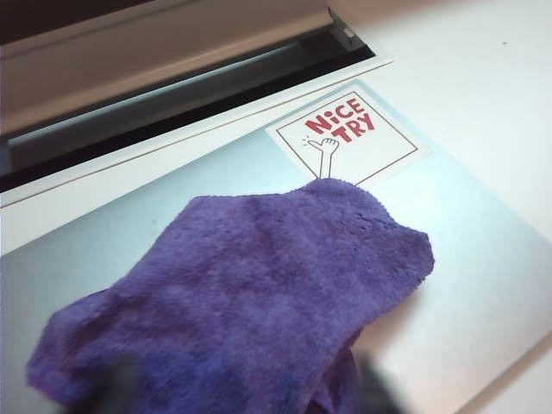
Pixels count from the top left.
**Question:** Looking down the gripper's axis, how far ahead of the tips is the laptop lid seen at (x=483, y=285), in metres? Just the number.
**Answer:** 0.124

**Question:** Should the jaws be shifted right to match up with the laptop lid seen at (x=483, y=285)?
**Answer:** yes

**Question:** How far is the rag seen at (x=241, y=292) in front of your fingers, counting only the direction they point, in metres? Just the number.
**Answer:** 0.085

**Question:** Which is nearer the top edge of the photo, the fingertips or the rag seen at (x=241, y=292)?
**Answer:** the rag seen at (x=241, y=292)

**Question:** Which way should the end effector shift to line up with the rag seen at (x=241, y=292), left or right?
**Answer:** left

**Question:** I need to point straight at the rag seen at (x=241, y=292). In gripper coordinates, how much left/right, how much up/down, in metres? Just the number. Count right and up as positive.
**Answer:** -0.012, -0.052

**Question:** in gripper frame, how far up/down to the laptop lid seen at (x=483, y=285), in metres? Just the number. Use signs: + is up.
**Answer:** -0.078

